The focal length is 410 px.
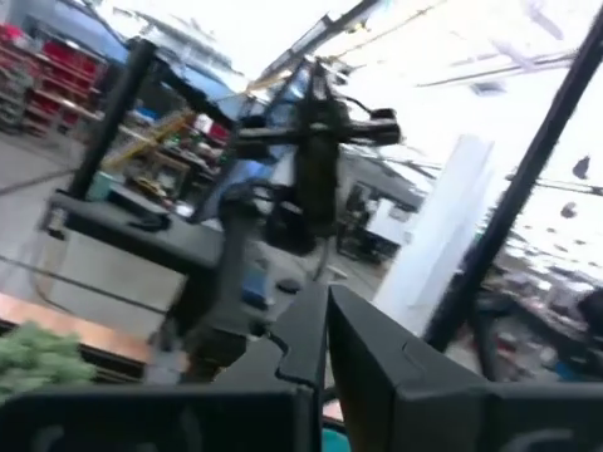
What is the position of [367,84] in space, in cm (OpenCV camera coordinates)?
(75.8, -163.4, 473.4)

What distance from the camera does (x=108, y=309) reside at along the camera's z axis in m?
2.465

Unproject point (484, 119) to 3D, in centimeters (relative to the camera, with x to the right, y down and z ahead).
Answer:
(191.9, -111.6, 432.5)

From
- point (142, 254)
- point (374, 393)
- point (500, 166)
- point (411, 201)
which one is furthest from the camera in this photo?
point (411, 201)

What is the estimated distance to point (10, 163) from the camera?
3.989 meters

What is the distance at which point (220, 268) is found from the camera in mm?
718

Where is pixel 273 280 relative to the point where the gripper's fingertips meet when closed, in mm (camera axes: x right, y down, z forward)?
(-98, 154, 1186)

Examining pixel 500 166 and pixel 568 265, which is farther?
pixel 568 265

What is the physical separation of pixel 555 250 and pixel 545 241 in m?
0.128

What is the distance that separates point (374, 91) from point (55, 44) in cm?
361.3

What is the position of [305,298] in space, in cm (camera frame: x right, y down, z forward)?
(0.1, 1.7, 9.4)

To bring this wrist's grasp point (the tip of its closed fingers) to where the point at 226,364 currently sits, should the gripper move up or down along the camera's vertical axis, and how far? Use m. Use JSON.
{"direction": "down", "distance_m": 0.196}

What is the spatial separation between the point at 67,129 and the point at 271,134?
5.257 meters

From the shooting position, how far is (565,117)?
649 millimetres

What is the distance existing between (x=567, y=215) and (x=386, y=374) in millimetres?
5000

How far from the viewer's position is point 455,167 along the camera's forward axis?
3.663 m

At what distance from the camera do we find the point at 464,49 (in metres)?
4.250

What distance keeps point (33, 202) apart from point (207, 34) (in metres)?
2.603

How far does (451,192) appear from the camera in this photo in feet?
11.942

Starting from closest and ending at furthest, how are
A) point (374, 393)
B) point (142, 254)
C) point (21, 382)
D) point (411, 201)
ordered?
point (374, 393) < point (21, 382) < point (142, 254) < point (411, 201)

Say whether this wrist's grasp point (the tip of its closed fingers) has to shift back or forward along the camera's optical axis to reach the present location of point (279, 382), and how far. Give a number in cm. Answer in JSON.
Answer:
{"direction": "back", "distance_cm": 5.2}

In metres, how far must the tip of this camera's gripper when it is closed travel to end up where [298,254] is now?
0.432

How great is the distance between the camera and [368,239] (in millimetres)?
4799

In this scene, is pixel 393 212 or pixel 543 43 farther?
pixel 393 212

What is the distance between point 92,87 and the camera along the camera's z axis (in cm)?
461.2

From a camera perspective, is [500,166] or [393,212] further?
[393,212]

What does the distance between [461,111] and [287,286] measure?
3940 millimetres
